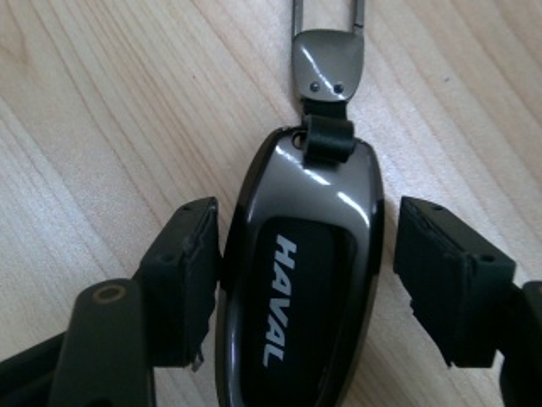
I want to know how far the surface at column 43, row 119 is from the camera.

about 11.7 cm

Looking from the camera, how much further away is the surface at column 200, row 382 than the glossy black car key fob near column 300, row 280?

about 2.1 cm

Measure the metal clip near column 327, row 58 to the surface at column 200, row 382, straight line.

about 10.4 cm

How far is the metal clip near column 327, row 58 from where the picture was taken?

about 10.4 cm

